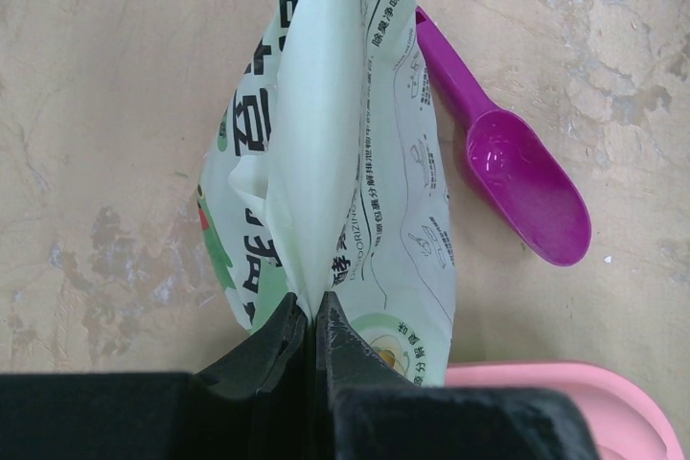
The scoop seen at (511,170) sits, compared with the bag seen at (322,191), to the right in the photo.
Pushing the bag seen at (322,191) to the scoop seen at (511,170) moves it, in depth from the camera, farther
